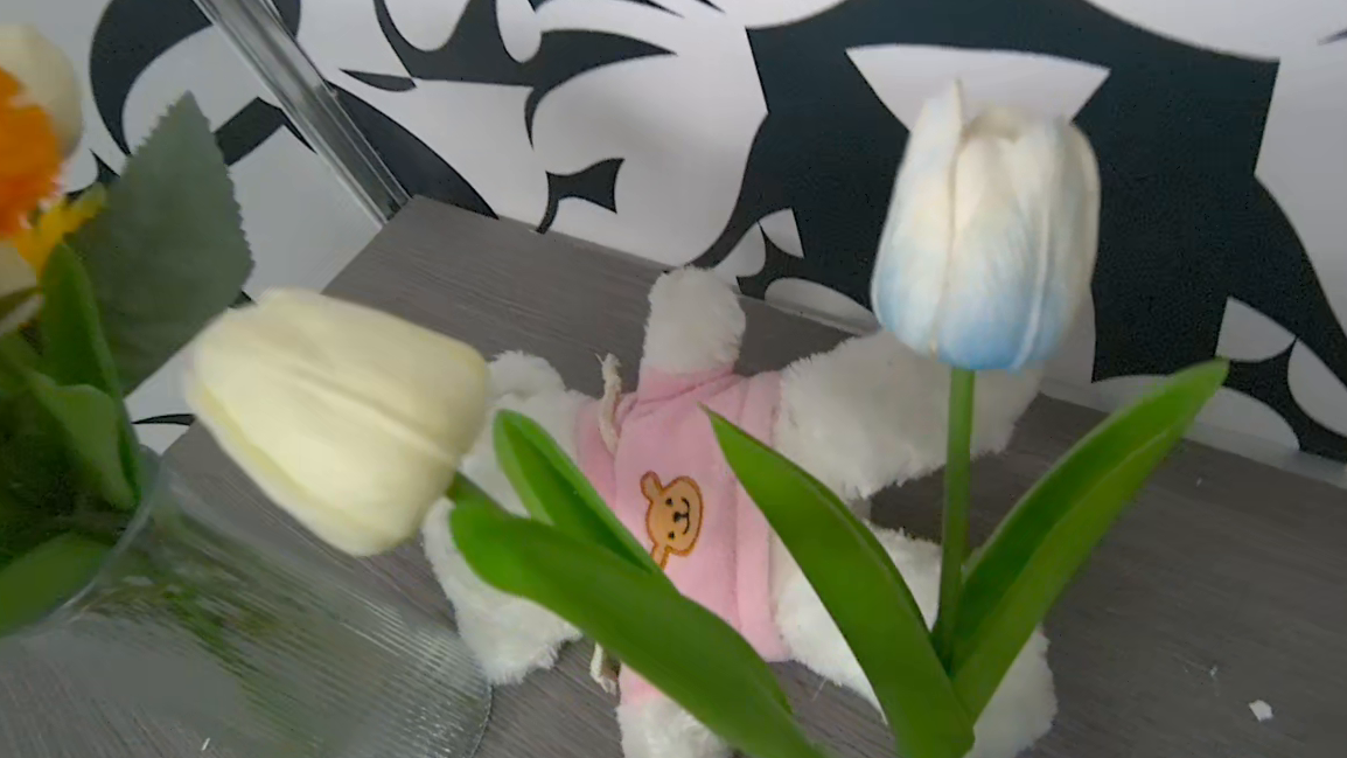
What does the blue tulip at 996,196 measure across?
Roughly 3.4 cm.
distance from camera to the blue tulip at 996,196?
Roughly 12.2 cm.
